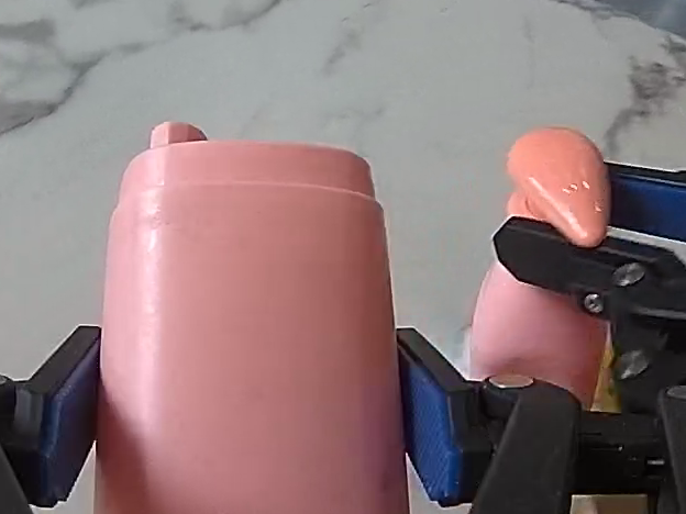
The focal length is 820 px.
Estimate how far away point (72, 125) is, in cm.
36.7
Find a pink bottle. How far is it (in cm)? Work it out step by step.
Position in the image: (249, 362)
Opposite edges: (102, 343), (394, 343)
Apparent span = 394 − 102 = 292 px
Physical span ≈ 4.6 cm
Distance from the camera = focal length × physical span / apparent span = 820 × 4.6 / 292 = 12.9 cm
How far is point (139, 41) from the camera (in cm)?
41.6
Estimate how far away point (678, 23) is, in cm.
154.8
